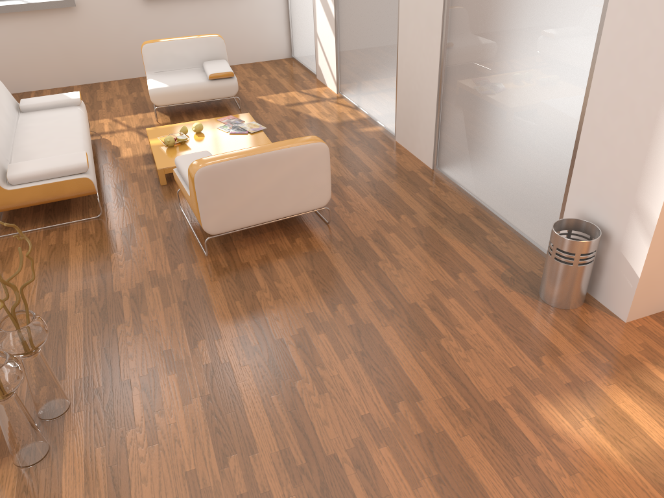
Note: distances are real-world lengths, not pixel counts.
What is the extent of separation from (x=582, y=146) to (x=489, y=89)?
93 centimetres

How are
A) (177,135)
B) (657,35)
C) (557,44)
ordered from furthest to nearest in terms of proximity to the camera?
(177,135) > (557,44) > (657,35)

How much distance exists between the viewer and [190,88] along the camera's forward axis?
5945 millimetres

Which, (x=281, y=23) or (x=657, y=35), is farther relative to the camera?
(x=281, y=23)

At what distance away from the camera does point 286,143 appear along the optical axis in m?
3.68

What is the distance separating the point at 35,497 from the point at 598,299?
9.74ft

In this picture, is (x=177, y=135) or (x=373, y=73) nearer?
(x=177, y=135)

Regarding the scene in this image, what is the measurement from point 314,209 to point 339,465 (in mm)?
1943

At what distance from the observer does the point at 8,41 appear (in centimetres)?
677

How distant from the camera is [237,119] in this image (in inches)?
219

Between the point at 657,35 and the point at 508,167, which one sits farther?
the point at 508,167

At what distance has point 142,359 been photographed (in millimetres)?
3001

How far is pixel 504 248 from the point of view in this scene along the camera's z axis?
3.77 metres

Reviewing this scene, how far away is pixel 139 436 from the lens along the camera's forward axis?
2582mm

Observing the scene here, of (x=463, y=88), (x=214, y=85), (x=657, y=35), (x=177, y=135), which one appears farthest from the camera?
(x=214, y=85)

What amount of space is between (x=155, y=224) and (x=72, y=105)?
81.2 inches

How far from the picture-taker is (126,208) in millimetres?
4422

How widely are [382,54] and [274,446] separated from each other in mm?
3911

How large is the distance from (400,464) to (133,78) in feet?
21.6

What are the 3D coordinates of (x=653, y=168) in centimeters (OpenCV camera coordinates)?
(153, -38, 273)

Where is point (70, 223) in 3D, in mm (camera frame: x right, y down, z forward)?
(-1935, -189, 4253)

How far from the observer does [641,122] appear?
108 inches

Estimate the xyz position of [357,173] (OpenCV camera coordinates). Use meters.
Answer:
(0.21, -0.63, 4.81)
